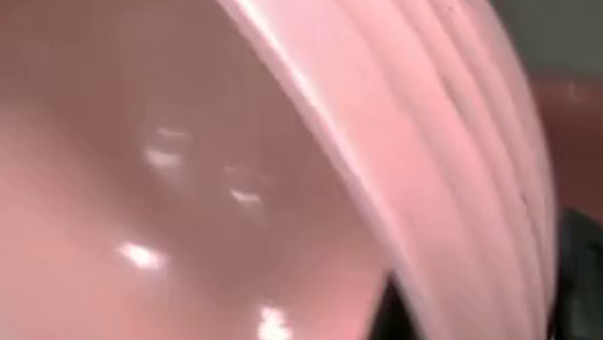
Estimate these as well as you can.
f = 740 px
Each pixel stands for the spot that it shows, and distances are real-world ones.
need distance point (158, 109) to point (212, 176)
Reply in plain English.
Between point (158, 109) and point (212, 176), the distance is 1.7 cm.
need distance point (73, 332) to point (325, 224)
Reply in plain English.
Between point (73, 332) and point (325, 224), the distance is 5.7 cm.
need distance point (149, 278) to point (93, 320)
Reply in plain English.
Between point (149, 278) and point (93, 320), the distance is 1.4 cm.
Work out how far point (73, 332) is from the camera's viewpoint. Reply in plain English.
Looking through the camera, point (73, 332) is about 16.1 cm away.
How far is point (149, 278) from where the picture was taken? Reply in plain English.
From the lens, point (149, 278) is about 16.5 cm away.
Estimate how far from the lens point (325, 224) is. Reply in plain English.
Along the camera's viewing axis, point (325, 224) is 15.2 cm out.
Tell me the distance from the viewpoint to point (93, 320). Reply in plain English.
In camera coordinates, point (93, 320) has a depth of 16.2 cm.
